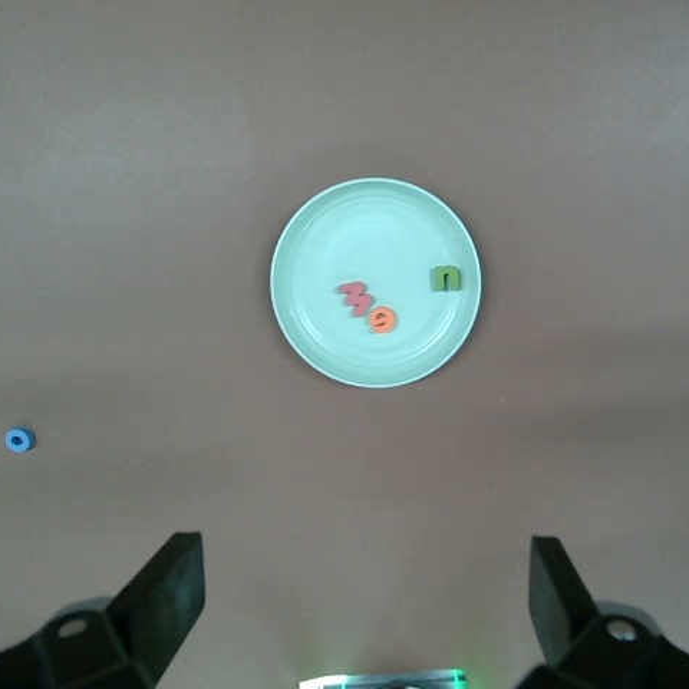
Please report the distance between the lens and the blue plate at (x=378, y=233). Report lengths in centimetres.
Estimated at 53.1 centimetres.

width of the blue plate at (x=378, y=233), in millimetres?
Roughly 196 millimetres.

